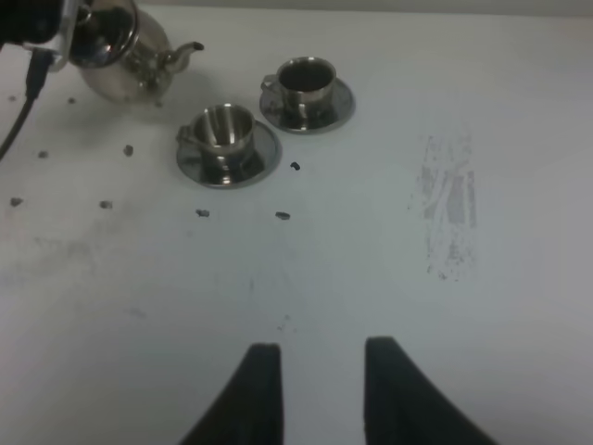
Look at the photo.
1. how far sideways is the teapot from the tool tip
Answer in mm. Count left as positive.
+129
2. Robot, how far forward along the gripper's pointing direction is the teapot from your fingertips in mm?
371
